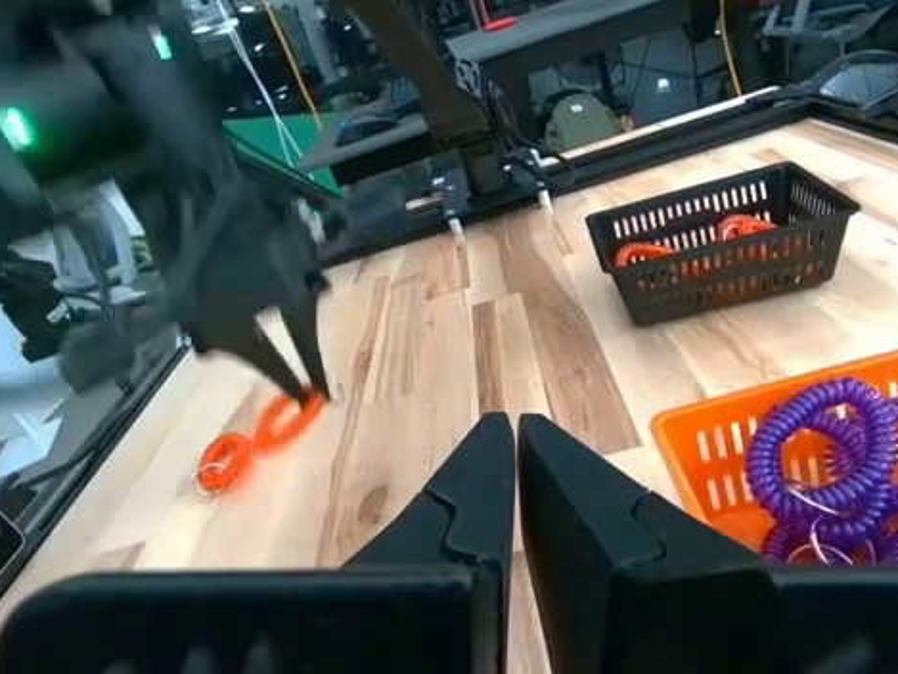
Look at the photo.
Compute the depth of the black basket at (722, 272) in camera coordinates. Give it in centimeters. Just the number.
40.0
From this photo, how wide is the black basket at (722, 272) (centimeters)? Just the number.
15.2
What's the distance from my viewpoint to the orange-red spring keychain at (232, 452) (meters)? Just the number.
0.449
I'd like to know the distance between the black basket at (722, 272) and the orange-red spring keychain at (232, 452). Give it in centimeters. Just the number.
36.1
